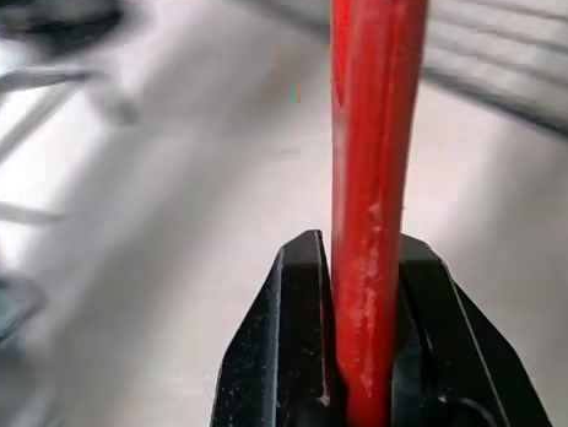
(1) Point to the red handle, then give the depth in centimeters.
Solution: 380,91, 5.2 centimeters
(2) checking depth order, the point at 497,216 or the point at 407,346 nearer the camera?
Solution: The point at 407,346 sits closer.
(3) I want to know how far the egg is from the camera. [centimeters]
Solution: No egg in view, so I can't say.
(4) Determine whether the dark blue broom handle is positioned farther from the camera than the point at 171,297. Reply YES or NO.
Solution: I can't see the dark blue broom handle here.
